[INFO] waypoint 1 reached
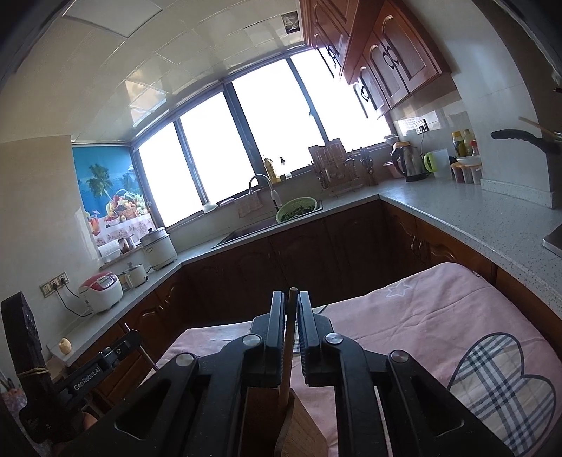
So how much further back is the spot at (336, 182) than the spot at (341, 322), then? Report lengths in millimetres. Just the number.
1144
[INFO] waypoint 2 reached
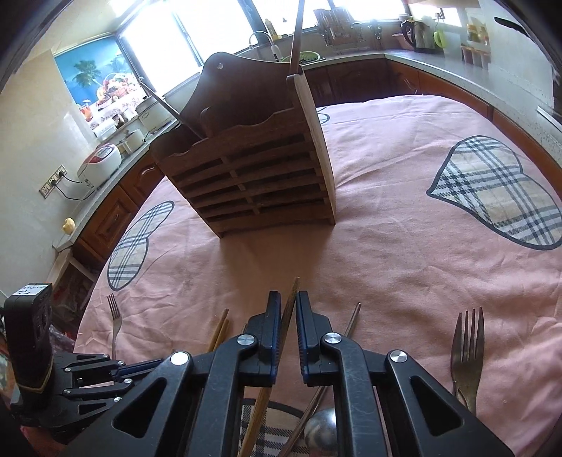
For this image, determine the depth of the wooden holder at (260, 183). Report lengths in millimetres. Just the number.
185
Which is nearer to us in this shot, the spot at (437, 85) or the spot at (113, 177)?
spot at (437, 85)
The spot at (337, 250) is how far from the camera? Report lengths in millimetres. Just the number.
185
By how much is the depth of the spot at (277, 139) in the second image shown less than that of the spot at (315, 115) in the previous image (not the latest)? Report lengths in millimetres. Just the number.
1578
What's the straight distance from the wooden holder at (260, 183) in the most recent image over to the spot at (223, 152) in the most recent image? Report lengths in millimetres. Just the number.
43
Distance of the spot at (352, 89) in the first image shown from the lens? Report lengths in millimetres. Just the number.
1443
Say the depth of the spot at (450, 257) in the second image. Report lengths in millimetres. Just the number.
139
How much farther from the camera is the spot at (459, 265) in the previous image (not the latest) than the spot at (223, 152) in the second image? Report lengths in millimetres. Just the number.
218
